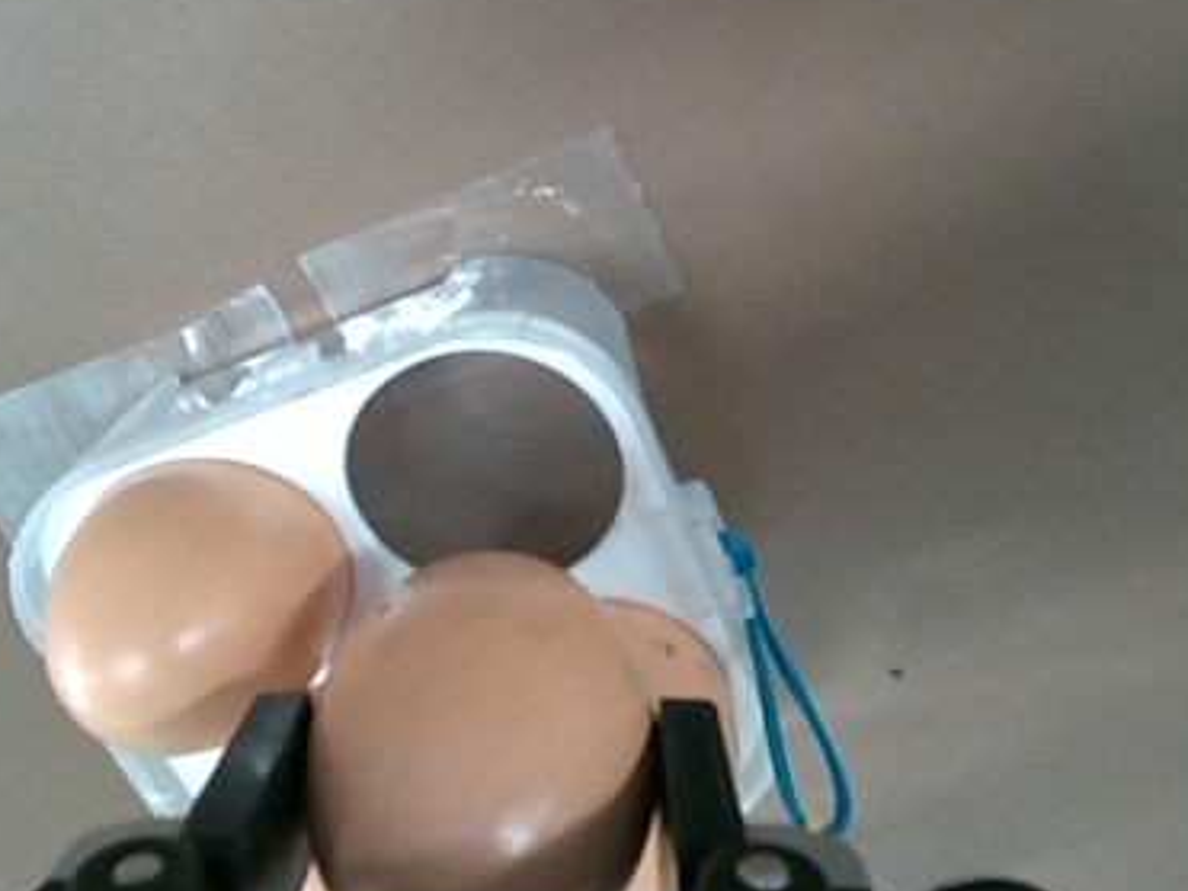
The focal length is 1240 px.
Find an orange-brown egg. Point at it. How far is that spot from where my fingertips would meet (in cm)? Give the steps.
Where the fingertips would meet: at (489, 767), depth ≈ 16.4 cm
Orange-brown egg: at (196, 597), depth ≈ 16.7 cm
Ahead = object depth − fingertip depth = 16.7 − 16.4 = 0.3 cm
Right of the fingertips ≈ -4.0 cm
Down from the fingertips ≈ -2.2 cm
Distance = √(ahead² + right² + down²) = √(0.3² + (-4.0)² + (-2.2)²) = 4.6 cm
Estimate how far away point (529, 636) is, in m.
0.152
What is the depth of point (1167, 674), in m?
0.231
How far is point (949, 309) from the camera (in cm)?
20.7
